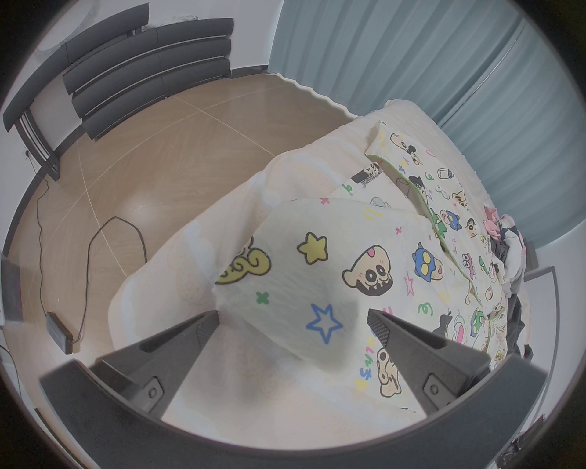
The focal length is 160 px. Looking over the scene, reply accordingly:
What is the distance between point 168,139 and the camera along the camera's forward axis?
2.015 ft

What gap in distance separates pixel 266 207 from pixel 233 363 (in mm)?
116

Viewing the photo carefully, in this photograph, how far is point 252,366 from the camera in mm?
76

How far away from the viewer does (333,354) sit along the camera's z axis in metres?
0.086

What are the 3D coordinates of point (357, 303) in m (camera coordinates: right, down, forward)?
(0.047, 0.049, 0.103)

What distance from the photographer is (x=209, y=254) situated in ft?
0.347

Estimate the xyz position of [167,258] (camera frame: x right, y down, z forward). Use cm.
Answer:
(-9.5, 1.8, 10.0)

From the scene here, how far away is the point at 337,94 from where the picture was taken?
3.655ft

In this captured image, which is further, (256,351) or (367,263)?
(367,263)

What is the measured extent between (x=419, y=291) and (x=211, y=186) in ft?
2.292

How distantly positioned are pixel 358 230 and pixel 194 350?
14.0cm

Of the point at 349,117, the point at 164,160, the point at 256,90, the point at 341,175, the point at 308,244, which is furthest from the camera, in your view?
the point at 349,117

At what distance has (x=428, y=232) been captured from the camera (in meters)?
0.164

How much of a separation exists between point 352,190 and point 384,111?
0.436 meters

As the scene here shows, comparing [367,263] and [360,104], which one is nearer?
[367,263]

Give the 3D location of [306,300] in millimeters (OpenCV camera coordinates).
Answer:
(9, 42, 97)

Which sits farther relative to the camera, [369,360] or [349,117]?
[349,117]

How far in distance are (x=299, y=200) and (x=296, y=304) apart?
8.1cm

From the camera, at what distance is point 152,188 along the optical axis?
513 mm

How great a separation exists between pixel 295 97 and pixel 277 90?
17.3 cm

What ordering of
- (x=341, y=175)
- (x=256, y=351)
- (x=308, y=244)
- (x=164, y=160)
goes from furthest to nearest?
(x=164, y=160)
(x=341, y=175)
(x=308, y=244)
(x=256, y=351)

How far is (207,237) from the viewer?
11.2 centimetres

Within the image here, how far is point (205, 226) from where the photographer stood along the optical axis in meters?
0.118
